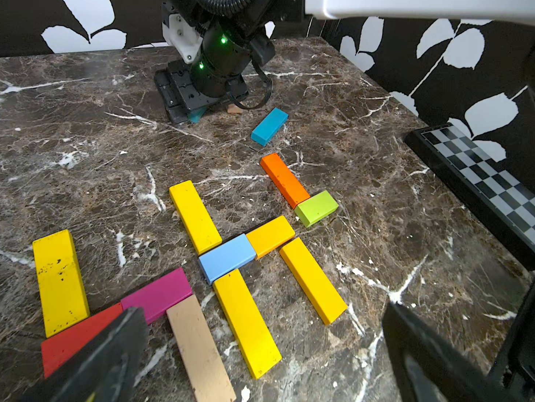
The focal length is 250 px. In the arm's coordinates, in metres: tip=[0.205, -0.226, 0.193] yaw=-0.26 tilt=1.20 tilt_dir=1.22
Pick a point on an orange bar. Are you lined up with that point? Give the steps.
Orange bar: at (272, 165)
Going straight down, the gripper lands at: (216, 367)
Offset right in the image ~ 0.059 m
Offset up in the image ~ 0.238 m
Image right, in the arm's axes = (cos(yaw), sin(yaw)) = (cos(-0.26), sin(-0.26)) = (0.966, -0.257)
Image up, in the arm's axes = (-sin(yaw), cos(yaw)) = (0.257, 0.966)
Move = offset right * image right + offset up * image up = 0.059 * (0.966, -0.257) + 0.238 * (0.257, 0.966) = (0.118, 0.215) m
Goal = tip + move = (0.205, -0.226) + (0.118, 0.215) = (0.323, -0.011) m
Length of the move = sqrt(0.118**2 + 0.215**2) = 0.245 m
Lined up (within 0.02 m)? 0.245 >= 0.02, so no
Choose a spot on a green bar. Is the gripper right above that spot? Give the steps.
Green bar: at (319, 206)
Going straight down, the gripper lands at: (216, 367)
Offset right in the image ~ 0.125 m
Offset up in the image ~ 0.178 m
Image right, in the arm's axes = (cos(yaw), sin(yaw)) = (cos(-0.26), sin(-0.26)) = (0.966, -0.257)
Image up, in the arm's axes = (-sin(yaw), cos(yaw)) = (0.257, 0.966)
Move = offset right * image right + offset up * image up = 0.125 * (0.966, -0.257) + 0.178 * (0.257, 0.966) = (0.166, 0.140) m
Goal = tip + move = (0.205, -0.226) + (0.166, 0.140) = (0.371, -0.086) m
Length of the move = sqrt(0.166**2 + 0.140**2) = 0.217 m
Lined up (within 0.02 m)? 0.217 >= 0.02, so no
